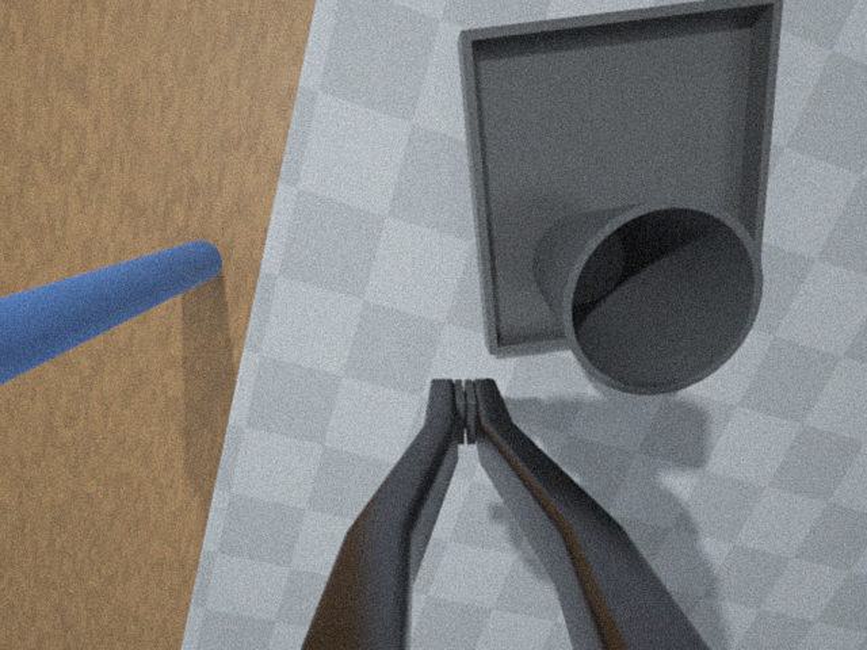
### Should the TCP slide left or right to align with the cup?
right

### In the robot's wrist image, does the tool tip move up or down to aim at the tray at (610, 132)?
up

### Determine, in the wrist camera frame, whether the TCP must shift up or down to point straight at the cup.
up

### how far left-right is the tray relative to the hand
right: 74 mm

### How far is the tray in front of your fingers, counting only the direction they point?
104 mm

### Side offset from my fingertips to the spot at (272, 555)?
left: 105 mm

